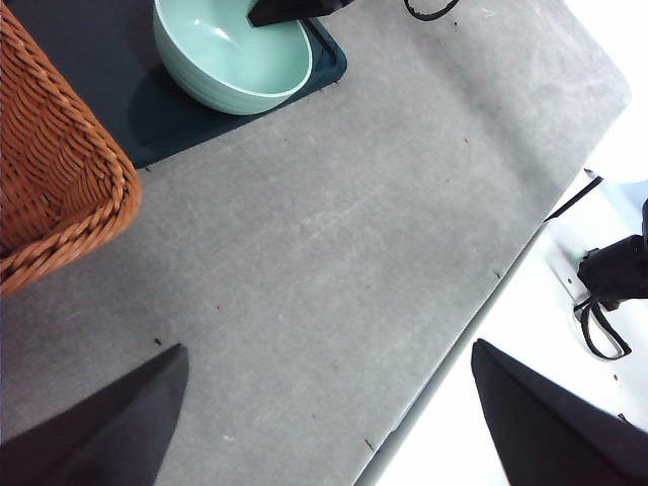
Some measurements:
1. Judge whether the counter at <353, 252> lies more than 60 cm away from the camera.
no
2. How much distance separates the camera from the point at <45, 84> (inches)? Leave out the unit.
9.9
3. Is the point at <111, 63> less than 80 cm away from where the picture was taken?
yes
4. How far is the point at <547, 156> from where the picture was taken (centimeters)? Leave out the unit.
58.6
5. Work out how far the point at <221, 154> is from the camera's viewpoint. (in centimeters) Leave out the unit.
35.9
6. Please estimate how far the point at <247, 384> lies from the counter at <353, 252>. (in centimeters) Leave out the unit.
13.8
